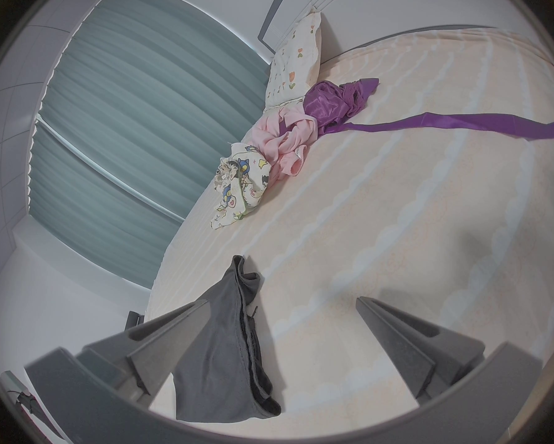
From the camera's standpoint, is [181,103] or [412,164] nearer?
[412,164]

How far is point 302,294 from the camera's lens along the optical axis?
6.26 inches

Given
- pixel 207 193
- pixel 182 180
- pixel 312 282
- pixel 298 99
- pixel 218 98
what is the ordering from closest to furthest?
pixel 312 282 → pixel 298 99 → pixel 207 193 → pixel 218 98 → pixel 182 180

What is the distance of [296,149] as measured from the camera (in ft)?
0.998

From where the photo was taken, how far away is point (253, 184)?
0.297 metres

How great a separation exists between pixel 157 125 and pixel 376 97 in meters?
1.694

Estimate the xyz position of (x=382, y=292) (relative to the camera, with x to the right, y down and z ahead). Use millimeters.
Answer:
(82, 55, 106)

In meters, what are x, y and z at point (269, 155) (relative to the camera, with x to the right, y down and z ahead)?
(-0.016, -0.136, 0.316)

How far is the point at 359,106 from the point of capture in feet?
0.762

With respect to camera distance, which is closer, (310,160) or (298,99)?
(310,160)

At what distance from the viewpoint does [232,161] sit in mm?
317

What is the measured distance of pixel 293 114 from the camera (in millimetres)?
310

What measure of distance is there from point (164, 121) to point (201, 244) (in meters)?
1.385

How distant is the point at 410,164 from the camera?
13.3 centimetres

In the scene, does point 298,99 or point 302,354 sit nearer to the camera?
point 302,354

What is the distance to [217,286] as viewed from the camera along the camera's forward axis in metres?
0.242

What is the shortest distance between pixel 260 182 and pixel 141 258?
2.393m

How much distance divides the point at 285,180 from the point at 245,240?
0.141m

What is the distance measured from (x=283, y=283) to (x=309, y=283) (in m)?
0.038

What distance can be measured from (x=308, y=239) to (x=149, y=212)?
1.975m

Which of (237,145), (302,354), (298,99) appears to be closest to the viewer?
(302,354)

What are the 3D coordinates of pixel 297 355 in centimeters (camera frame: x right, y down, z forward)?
(1.9, 12.6, 12.4)

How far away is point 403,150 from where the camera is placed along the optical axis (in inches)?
5.75
